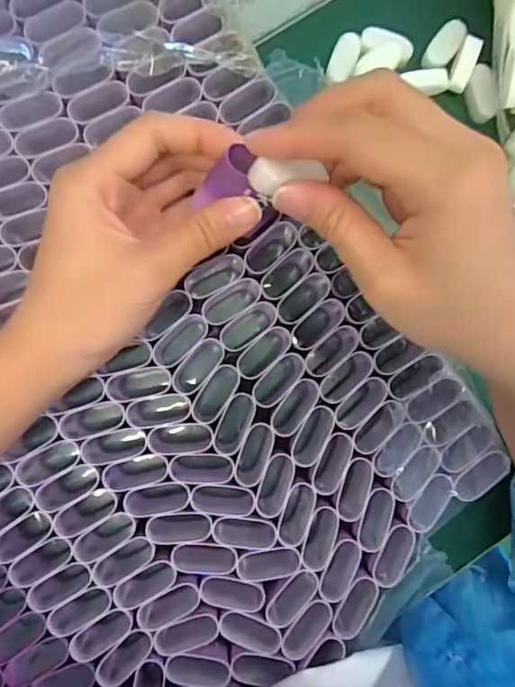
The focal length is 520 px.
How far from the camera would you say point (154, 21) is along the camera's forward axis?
284mm

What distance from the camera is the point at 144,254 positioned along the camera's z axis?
208 millimetres

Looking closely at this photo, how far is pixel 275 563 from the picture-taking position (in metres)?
0.293

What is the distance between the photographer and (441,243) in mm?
177

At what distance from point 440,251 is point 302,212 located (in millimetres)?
57

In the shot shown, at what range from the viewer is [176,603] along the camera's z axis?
29.6 cm

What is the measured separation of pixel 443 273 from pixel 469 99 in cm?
21.2

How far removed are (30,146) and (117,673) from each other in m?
0.286

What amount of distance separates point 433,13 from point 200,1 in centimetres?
15.6

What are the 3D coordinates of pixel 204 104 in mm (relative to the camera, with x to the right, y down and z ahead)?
(-29, -132, 287)

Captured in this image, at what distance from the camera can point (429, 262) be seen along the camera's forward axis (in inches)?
7.20

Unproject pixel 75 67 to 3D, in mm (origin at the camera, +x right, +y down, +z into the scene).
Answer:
(-95, -144, 271)

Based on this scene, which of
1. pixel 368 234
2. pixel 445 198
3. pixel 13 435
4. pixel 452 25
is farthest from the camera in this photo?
pixel 452 25

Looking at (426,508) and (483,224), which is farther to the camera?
(426,508)

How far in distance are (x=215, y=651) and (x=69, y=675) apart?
84 millimetres

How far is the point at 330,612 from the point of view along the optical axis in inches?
10.97

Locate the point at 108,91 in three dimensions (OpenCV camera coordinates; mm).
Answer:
(-81, -137, 284)

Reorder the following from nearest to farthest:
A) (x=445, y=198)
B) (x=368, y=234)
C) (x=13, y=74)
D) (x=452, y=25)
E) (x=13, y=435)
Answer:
(x=445, y=198) → (x=368, y=234) → (x=13, y=435) → (x=13, y=74) → (x=452, y=25)

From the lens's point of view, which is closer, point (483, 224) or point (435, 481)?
point (483, 224)

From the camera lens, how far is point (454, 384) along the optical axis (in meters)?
0.285

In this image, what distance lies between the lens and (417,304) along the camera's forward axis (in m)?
0.190

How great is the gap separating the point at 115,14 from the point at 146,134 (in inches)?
4.80

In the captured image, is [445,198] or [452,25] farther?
[452,25]
